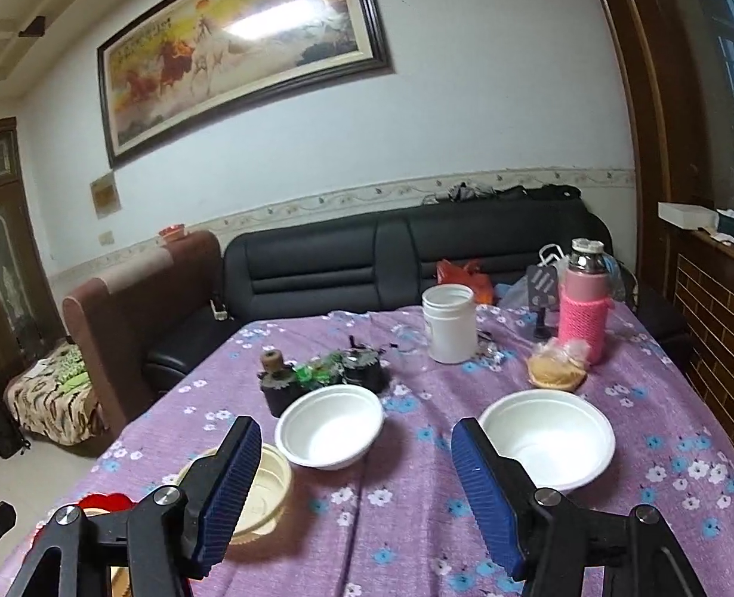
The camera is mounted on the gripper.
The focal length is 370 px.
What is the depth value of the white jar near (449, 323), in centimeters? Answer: Around 54.4 centimeters
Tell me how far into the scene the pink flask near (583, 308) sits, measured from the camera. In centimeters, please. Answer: Around 45.4 centimeters
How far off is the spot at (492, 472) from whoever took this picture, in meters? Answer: Around 0.082 meters
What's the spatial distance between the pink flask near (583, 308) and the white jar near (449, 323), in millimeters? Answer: Around 205 millimeters
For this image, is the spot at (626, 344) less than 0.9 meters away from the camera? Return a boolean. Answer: True
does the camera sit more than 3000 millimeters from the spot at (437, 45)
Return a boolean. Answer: False
